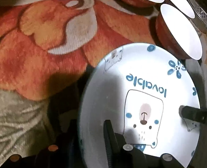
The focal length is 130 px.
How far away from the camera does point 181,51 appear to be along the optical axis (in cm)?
16.3

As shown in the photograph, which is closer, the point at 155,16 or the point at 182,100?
the point at 182,100

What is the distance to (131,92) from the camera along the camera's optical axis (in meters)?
0.15

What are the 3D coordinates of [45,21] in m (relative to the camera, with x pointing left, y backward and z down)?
(0.076, -0.147, -0.086)

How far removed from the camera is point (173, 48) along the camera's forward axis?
6.77 inches

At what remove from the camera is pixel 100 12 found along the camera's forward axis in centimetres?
18.1

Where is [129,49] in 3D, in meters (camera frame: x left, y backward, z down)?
(-0.029, -0.139, -0.038)

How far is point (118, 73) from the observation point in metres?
0.15

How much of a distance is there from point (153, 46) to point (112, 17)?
0.09 metres

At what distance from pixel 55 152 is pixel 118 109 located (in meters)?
0.09

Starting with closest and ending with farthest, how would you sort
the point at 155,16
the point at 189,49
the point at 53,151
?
the point at 53,151, the point at 189,49, the point at 155,16

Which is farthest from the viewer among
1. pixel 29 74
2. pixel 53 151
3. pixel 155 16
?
pixel 155 16

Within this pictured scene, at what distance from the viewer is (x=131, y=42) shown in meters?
0.19

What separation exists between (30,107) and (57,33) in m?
0.10

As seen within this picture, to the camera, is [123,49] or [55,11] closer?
[123,49]

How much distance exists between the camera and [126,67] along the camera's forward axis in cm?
15.1

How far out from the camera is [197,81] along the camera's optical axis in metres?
0.24

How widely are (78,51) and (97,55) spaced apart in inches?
0.99

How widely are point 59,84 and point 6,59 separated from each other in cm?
7.3

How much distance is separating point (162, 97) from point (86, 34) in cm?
13.5

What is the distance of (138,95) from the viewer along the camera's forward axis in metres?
0.16

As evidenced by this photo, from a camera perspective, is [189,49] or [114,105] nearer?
[114,105]

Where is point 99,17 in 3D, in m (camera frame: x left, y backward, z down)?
(0.004, -0.177, -0.100)
